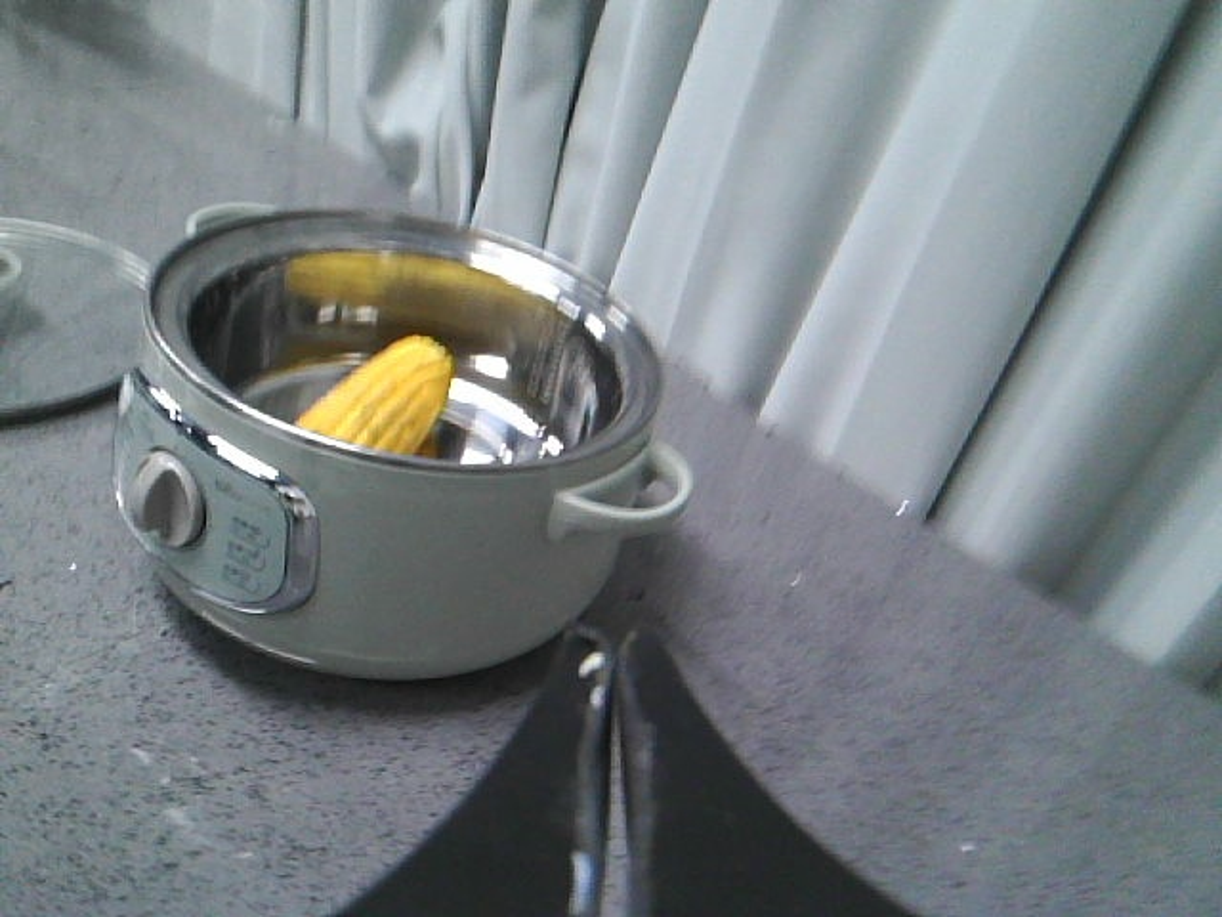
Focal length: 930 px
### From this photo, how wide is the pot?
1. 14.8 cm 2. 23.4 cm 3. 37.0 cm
2

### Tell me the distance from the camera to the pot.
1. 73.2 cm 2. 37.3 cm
2

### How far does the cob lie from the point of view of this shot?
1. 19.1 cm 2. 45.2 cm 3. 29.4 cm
2

